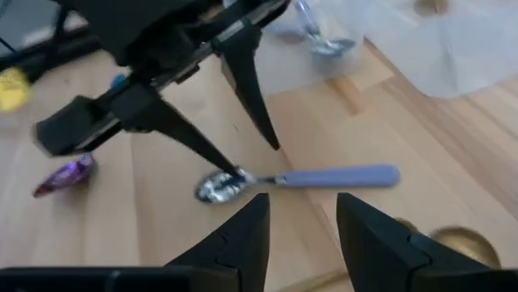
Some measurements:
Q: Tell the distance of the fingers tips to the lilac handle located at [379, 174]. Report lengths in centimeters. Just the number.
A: 14.1
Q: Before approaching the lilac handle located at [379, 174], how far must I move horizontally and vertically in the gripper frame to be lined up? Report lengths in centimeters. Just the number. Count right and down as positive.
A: 6.7, 4.3
